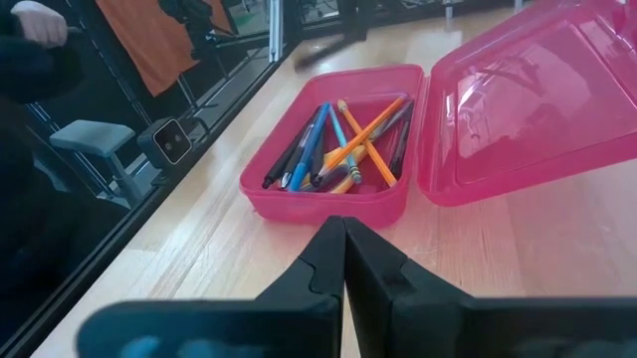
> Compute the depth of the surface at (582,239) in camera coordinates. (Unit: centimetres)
19.5 cm
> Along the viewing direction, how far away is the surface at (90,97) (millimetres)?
1615 mm
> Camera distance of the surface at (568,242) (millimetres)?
196 mm
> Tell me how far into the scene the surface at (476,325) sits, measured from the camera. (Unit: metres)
0.035 m
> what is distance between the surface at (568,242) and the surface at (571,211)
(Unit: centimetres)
2.8 cm
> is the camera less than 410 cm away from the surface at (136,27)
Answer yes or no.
yes
